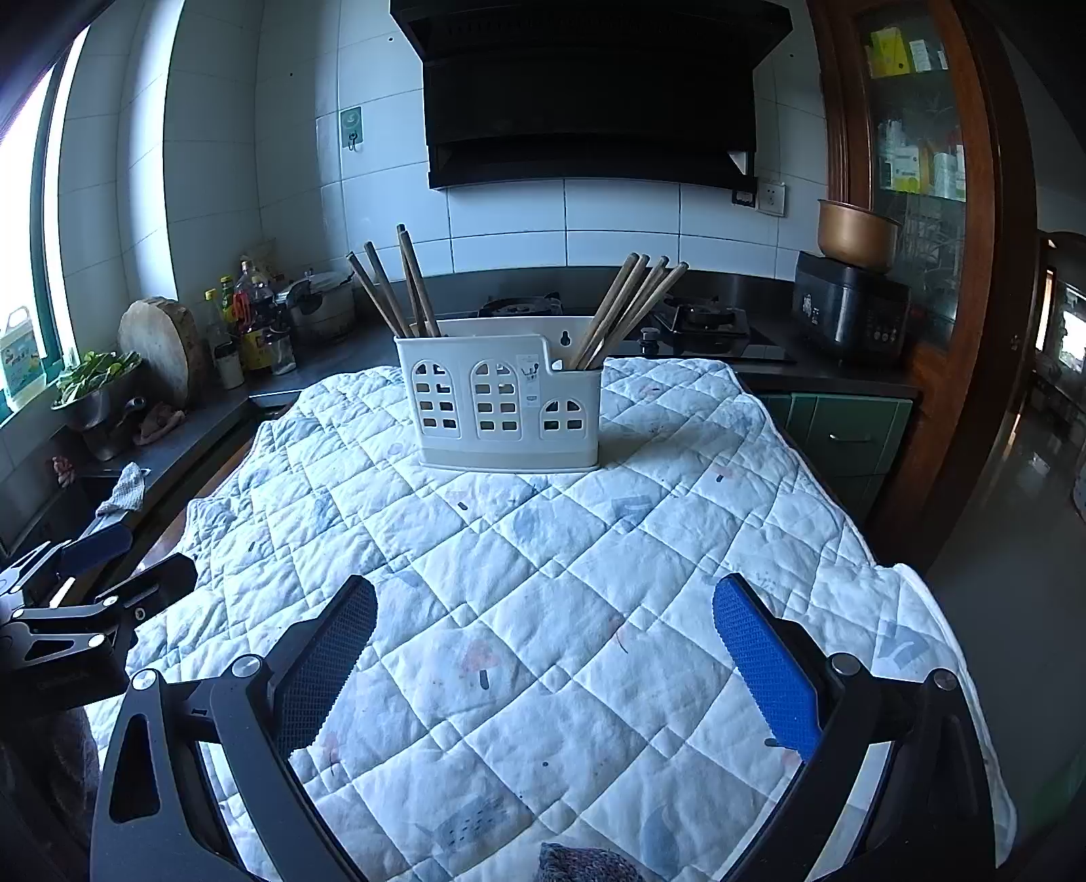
Is the rice cooker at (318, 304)'s pixel x-coordinate less than half the image width?

Yes.

Pulling the rice cooker toward the side edge of the photo it's farthest from: right or left?

Right.

